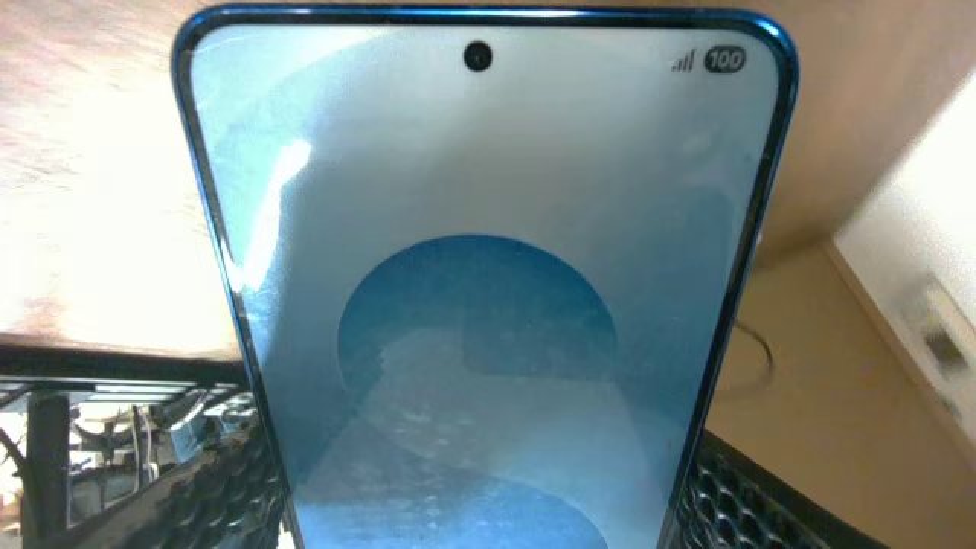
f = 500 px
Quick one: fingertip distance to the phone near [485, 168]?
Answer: 2.2 in
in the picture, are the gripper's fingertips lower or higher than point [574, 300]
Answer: lower
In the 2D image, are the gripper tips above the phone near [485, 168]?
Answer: no
